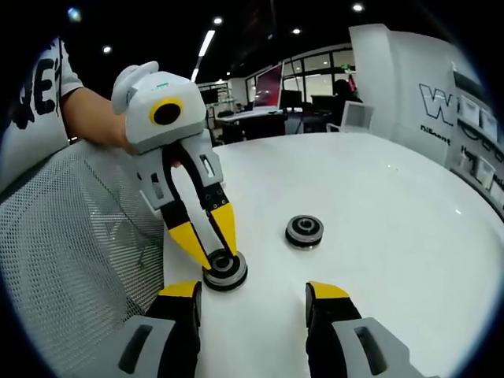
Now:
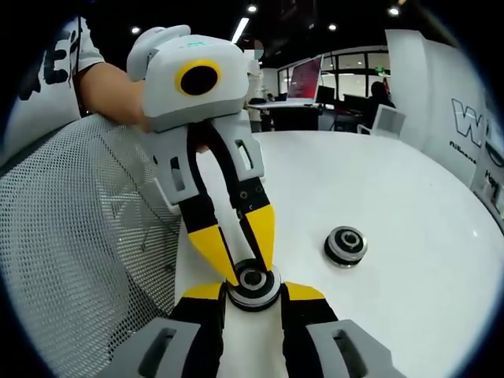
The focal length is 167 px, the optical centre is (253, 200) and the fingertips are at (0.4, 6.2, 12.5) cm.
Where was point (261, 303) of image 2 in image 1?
[231, 282]
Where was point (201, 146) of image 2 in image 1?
[175, 162]
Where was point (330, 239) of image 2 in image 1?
[288, 226]
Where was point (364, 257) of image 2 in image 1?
[322, 238]
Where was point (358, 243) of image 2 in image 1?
[314, 227]
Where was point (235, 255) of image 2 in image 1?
[208, 247]
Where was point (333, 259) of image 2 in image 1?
[293, 243]
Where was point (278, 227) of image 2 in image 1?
[237, 221]
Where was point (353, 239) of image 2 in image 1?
[308, 224]
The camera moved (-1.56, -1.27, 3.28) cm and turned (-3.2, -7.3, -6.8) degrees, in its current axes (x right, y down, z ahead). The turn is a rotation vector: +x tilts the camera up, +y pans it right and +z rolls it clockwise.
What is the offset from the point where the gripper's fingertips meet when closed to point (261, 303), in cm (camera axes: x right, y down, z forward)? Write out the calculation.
Same point in image 1: (231, 282)
Lens distortion: too large to triangulate
Depth ≈ 10.2 cm
Right of the camera ≈ 0.6 cm
Down from the camera ≈ 7.3 cm
From the fingertips = (right, down, depth) - fingertips = (0.6, 7.3, 10.2) - (0.4, 6.2, 12.5) = (0.2, 1.1, -2.3) cm
Would closing now pinch that exact spot? maybe
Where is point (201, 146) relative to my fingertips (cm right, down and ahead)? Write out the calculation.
Same point in image 1: (175, 162)
Lens distortion: small
Corrected for the turn = (175, 162) rotated by (3.2, 7.3, 6.8) degrees = (204, 147)
Parallax in x = 204 - 201 = 3 px, too small to triangulate
Depth ≈ 14.1 cm
Right of the camera ≈ -4.8 cm
Down from the camera ≈ -4.9 cm
From the fingertips = (right, down, depth) - fingertips = (-4.8, -4.9, 14.1) - (0.4, 6.2, 12.5) = (-5.2, -11.1, 1.6) cm
Would closing now pinch that exact spot? no
